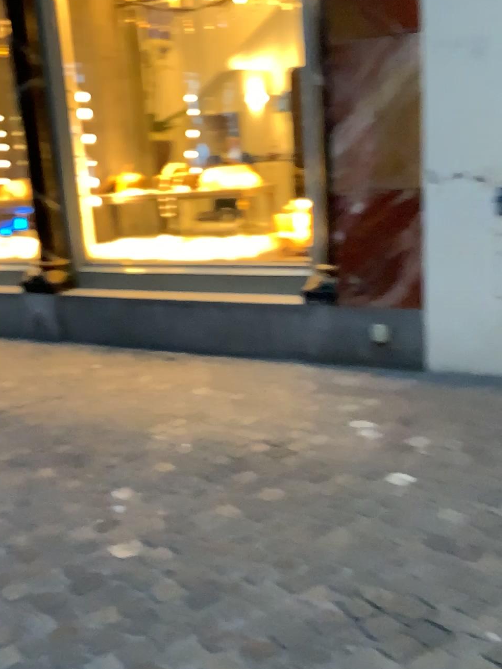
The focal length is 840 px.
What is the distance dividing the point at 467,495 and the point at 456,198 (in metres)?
1.60

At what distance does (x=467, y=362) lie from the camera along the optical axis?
161 inches

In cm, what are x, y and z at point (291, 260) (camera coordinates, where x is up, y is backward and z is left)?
(41, -471, -23)

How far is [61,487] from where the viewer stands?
3.17 metres

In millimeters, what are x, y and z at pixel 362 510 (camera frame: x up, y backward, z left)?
(-579, -2787, -363)

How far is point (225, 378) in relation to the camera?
4.36m

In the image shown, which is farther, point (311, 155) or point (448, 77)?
point (311, 155)

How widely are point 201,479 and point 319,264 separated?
5.43ft

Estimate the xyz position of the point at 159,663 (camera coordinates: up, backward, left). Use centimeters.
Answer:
(-81, -207, 23)

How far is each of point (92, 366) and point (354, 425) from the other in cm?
179

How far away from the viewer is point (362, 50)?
398 centimetres

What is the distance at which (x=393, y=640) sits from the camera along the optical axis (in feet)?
6.88

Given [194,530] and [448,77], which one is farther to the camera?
[448,77]

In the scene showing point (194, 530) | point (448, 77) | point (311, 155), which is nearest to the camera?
point (194, 530)

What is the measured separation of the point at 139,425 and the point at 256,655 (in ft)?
5.89

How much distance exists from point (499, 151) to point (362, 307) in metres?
1.00

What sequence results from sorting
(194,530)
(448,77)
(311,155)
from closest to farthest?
(194,530) → (448,77) → (311,155)

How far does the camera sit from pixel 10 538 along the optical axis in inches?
110

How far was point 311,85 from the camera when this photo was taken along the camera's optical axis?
4.18 metres

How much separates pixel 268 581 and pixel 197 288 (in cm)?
268

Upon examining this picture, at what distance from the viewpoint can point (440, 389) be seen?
12.9 ft

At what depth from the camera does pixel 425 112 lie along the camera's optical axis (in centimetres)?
391
